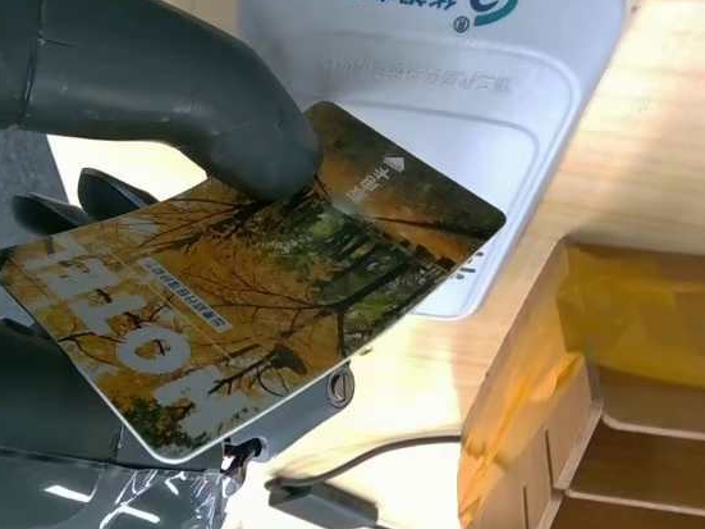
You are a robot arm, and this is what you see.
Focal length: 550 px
The camera sees the point at [532, 523] at a depth of 196 millimetres.
The distance from the camera to the point at [270, 53] is 160 millimetres.
Checking the point at [305, 67] against the point at [522, 442], the farther from the camera turns out to be the point at [522, 442].
Taking depth into account, the point at [522, 442] and the point at [305, 67] are 160 millimetres apart.
